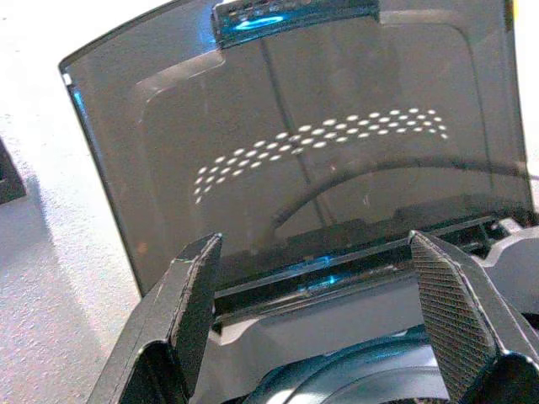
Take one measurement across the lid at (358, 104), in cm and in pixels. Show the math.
Physical size ≈ 43.5 cm
Edge pixels: (99, 169), (514, 65)
Size in the image = sqrt((514 - 99)^2 + (169 - 65)^2) = 428 px
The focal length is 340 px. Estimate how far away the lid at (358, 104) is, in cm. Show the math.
Depth = focal length * physical size / size in the image = 340 * 43.5 / 428 = 34.6 cm
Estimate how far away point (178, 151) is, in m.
0.34
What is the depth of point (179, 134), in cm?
33.6
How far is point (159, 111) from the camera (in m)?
0.33
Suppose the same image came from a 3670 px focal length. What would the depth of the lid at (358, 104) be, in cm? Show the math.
Depth = focal length * physical size / size in the image = 3670 * 43.5 / 428 = 373.0 cm
